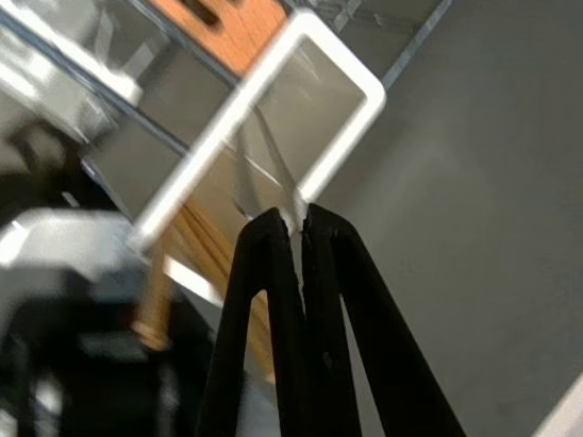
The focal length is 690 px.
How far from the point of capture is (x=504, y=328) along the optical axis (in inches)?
12.46

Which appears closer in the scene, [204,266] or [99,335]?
[204,266]

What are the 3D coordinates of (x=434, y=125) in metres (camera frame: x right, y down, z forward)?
(0.082, -0.054, 0.416)

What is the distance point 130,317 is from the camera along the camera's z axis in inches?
30.20

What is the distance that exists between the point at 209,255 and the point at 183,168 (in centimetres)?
6.5

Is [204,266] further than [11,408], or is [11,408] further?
[11,408]

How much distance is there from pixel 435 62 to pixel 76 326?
0.51m

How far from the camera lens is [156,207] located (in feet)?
1.26

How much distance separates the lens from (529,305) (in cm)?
31.4

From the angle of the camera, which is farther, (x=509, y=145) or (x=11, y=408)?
(x=11, y=408)

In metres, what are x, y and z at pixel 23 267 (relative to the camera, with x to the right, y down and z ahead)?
(-0.284, 0.051, 0.707)

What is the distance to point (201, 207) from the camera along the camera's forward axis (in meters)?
0.44

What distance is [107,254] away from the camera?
28.99 inches

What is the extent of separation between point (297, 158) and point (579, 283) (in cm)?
18.0

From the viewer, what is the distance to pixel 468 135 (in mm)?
395

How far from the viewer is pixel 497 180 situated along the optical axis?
1.197 ft

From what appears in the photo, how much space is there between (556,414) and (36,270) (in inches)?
22.68

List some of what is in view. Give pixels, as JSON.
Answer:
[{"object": "caddy", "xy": [372, 104]}]
